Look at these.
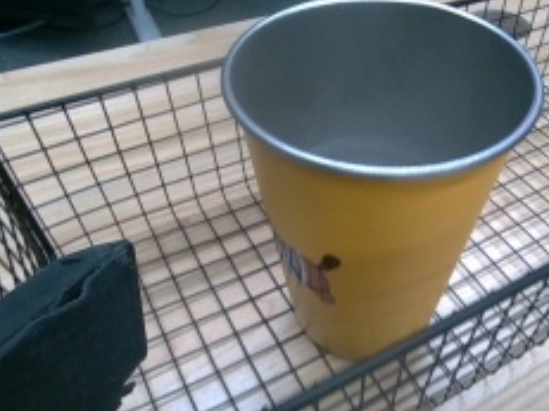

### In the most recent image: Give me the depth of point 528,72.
about 13.4cm

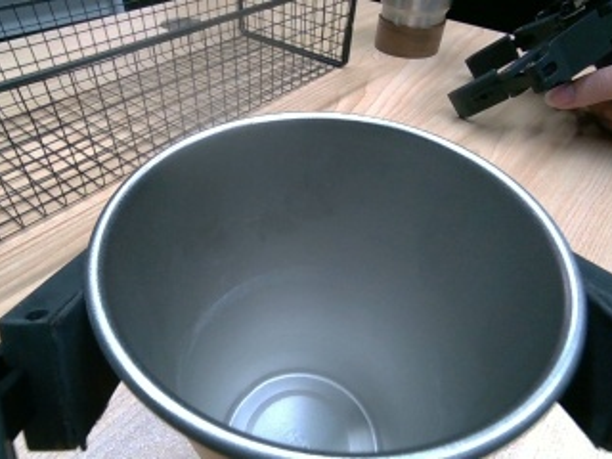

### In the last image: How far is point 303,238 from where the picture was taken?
about 11.5cm

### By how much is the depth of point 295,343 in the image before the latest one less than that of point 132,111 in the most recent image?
11.6cm

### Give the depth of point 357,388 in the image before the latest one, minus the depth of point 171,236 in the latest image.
10.9cm

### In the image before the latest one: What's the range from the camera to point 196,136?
about 30.5cm

